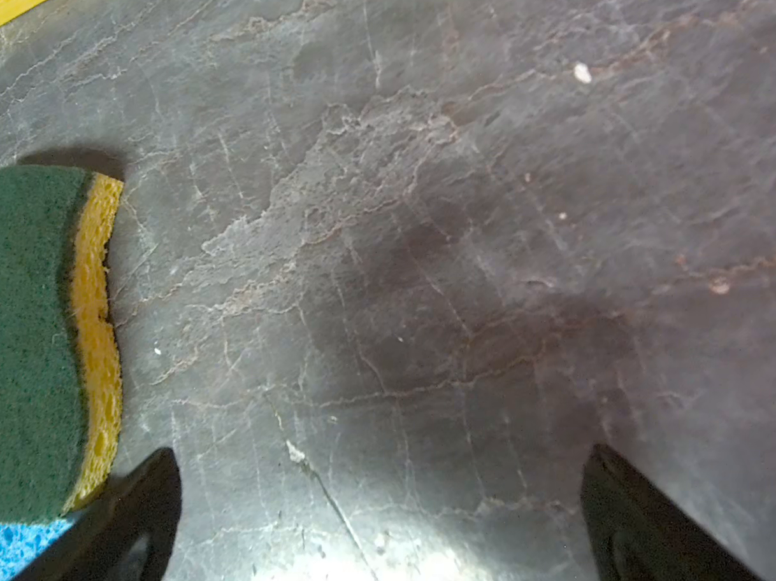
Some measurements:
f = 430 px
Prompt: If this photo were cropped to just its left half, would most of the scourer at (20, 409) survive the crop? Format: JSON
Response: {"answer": "yes"}

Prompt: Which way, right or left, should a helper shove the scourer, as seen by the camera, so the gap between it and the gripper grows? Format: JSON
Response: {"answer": "left"}

